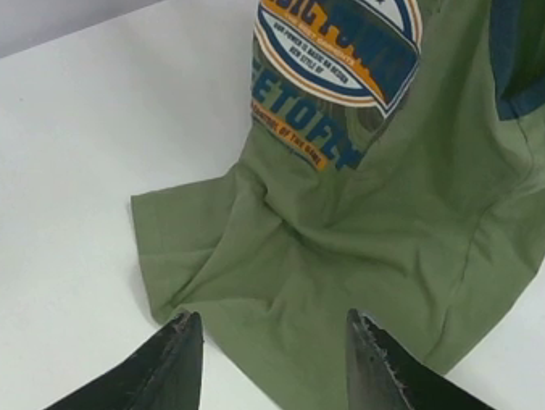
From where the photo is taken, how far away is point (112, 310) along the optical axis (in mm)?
521

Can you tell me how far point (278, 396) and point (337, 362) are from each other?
0.053m

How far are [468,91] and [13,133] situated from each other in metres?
0.442

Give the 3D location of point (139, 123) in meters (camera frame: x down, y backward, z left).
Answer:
(-0.083, -0.658, 0.138)

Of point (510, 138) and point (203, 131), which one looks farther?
point (203, 131)

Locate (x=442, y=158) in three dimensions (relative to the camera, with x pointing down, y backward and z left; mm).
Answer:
(-35, -492, -132)

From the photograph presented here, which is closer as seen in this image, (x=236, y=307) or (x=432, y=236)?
(x=236, y=307)

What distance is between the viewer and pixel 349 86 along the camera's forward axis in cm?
54.6

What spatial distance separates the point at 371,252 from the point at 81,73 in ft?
1.263

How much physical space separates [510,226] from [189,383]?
487 mm

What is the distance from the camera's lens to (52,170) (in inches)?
24.06

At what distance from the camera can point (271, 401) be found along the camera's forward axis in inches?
18.89

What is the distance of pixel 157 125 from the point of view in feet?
2.157

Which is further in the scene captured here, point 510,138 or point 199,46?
point 199,46

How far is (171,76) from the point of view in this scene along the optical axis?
0.706 meters

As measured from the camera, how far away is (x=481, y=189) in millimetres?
490

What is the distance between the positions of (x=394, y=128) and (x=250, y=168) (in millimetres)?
134

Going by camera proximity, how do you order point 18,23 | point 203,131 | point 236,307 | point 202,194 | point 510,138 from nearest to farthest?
1. point 510,138
2. point 236,307
3. point 202,194
4. point 203,131
5. point 18,23

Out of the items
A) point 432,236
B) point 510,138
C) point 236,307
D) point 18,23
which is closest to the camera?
point 510,138

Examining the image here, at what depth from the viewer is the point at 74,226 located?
0.571 m

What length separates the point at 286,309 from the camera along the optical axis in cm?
50.3

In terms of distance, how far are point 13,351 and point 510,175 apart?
403mm

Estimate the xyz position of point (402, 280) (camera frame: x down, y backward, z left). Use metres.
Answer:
(0.064, -0.531, -0.110)
